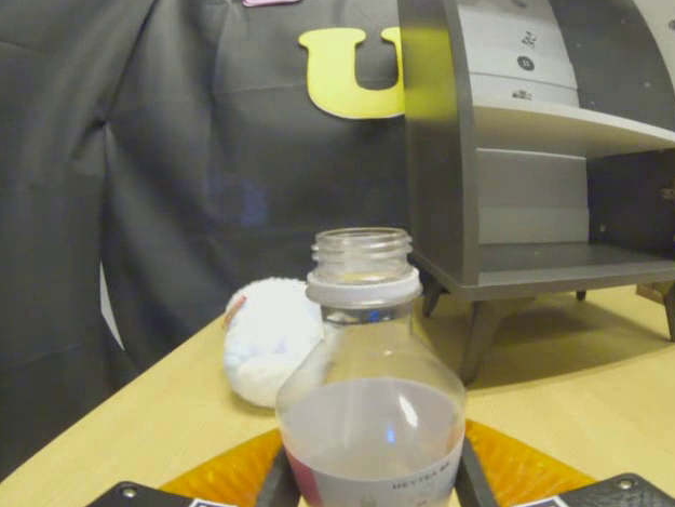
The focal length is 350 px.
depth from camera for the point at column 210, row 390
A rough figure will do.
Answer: 38 cm
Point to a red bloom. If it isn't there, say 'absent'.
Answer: absent
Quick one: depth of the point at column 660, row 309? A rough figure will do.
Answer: 47 cm
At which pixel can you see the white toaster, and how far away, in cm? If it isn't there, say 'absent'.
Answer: absent
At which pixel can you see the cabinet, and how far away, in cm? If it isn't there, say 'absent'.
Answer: column 541, row 117, 32 cm
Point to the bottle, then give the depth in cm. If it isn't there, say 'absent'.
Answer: column 372, row 430, 9 cm
